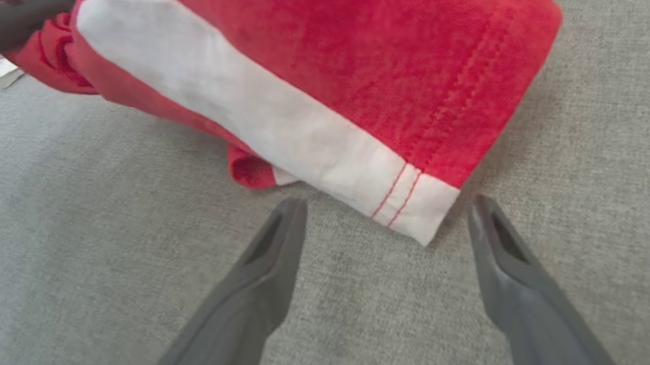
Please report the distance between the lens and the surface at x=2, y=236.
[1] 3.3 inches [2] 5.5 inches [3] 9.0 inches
[3] 9.0 inches
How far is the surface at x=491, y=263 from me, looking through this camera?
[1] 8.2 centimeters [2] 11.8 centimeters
[1] 8.2 centimeters
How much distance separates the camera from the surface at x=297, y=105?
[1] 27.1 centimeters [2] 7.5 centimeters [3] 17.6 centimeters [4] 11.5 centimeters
[4] 11.5 centimeters
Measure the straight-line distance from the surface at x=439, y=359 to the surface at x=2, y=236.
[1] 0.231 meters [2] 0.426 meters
[1] 0.231 meters
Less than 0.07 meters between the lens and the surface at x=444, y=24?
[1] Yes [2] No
[2] No
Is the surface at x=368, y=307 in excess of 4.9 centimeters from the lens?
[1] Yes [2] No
[1] Yes
